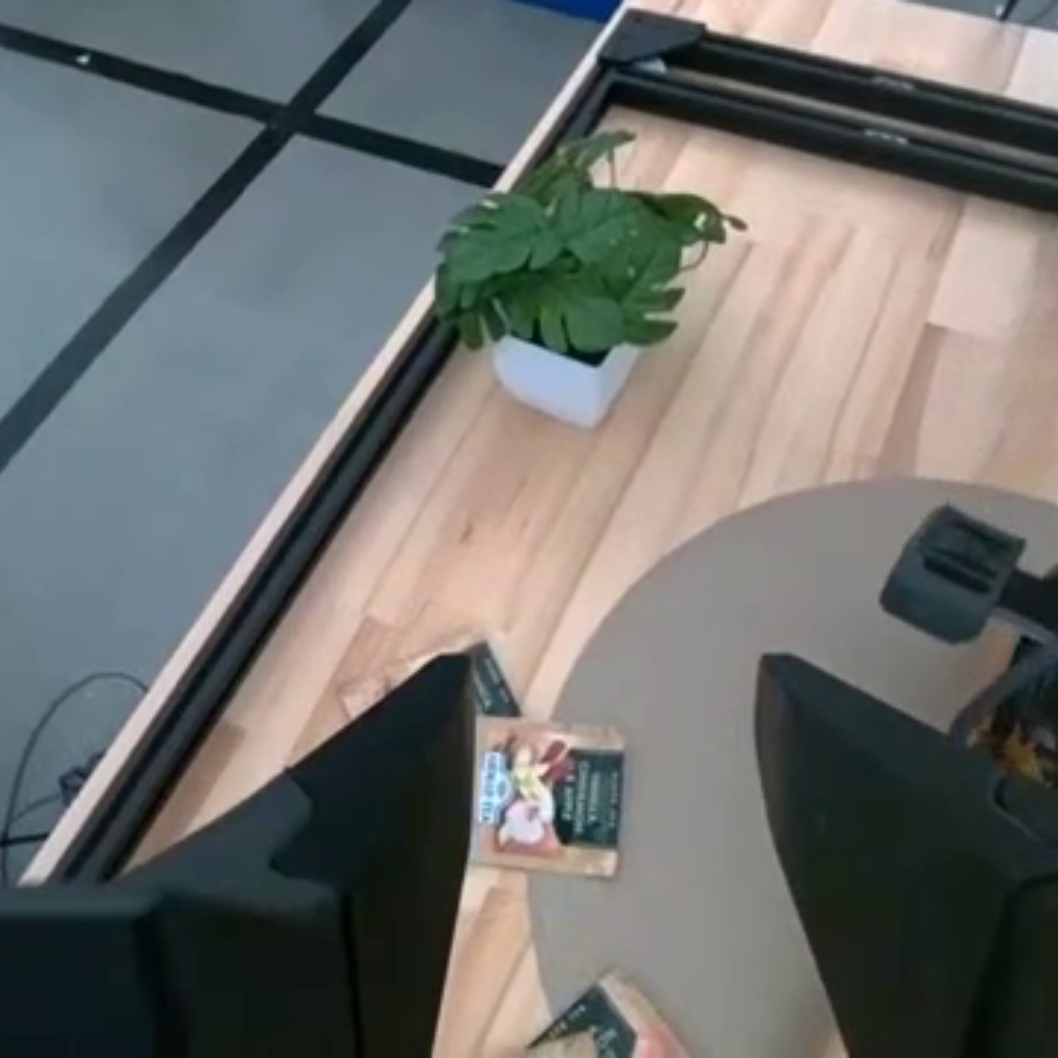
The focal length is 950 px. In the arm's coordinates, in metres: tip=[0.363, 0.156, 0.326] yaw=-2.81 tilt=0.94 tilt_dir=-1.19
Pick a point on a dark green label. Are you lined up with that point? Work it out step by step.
Dark green label: at (589, 794)
Going straight down, the gripper lands at: (616, 1040)
Error right in the image ≈ -0.008 m
Error up in the image ≈ 0.098 m
Image right, in the arm's axes = (cos(yaw), sin(yaw)) = (cos(-2.81), sin(-2.81)) = (-0.946, -0.326)
Image up, in the arm's axes = (-sin(yaw), cos(yaw)) = (0.326, -0.946)
Move = error right · image right + error up · image up = -0.008 · (-0.946, -0.326) + 0.098 · (0.326, -0.946) = (0.040, -0.090) m
Goal = tip + move = (0.363, 0.156) + (0.040, -0.090) = (0.403, 0.066) m
Length of the move = √(0.040² + (-0.090)²) = 0.098 m
Lined up (within 0.02 m)? 0.098 ≥ 0.02, so no
